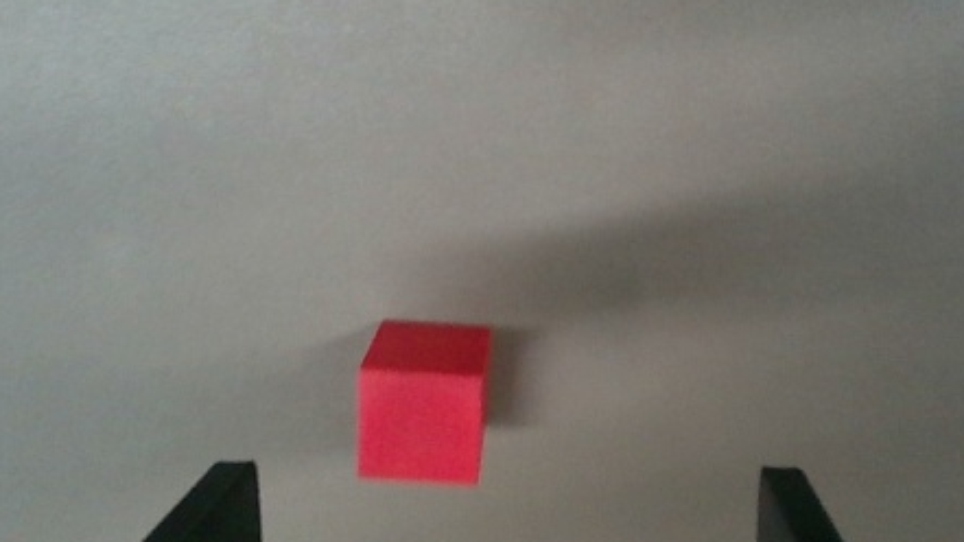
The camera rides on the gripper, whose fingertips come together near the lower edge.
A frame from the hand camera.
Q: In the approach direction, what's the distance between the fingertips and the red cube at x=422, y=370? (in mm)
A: 67 mm forward.
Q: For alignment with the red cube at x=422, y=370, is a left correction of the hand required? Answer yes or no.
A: Yes
